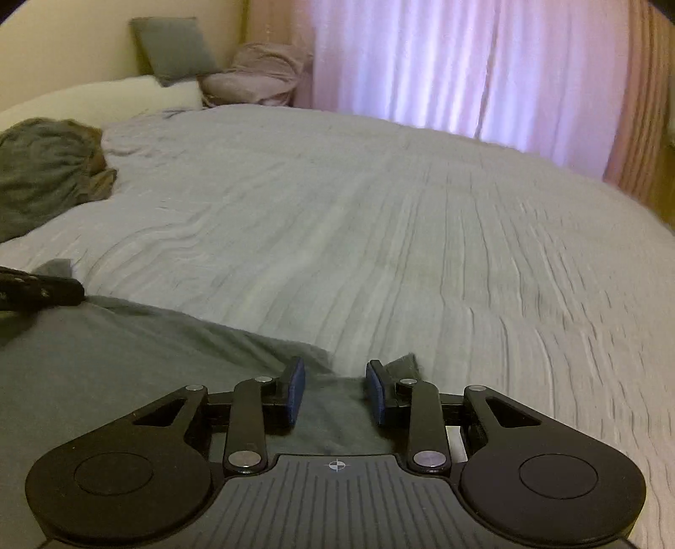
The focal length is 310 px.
the curtain at (464, 63) observed depth:
1146 millimeters.
the surface at (394, 216) distance to camera:
328 millimeters.
the surface at (216, 55) range from camera:
1288 millimeters.
real distance the surface at (509, 113) to the curtain at (464, 63):
333 millimeters.
depth at the surface at (308, 273):
238 millimeters.
estimated depth of the surface at (302, 198):
355 millimeters.
range to the surface at (423, 175):
459 millimeters.
